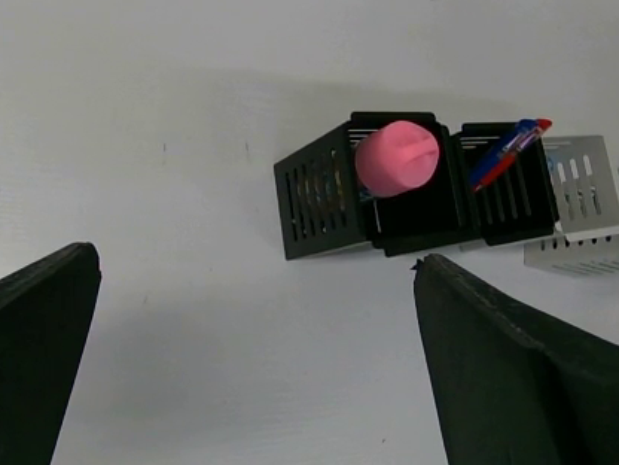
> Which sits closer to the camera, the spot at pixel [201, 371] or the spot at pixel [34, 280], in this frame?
the spot at pixel [34, 280]
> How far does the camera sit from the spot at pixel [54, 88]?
about 0.373 meters
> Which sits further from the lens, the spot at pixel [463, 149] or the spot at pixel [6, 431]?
the spot at pixel [463, 149]
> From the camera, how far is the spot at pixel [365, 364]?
about 0.459 meters
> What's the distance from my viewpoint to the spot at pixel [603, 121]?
about 0.658 meters
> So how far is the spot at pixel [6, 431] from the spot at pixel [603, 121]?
about 0.692 meters
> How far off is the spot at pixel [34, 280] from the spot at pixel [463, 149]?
about 0.373 meters
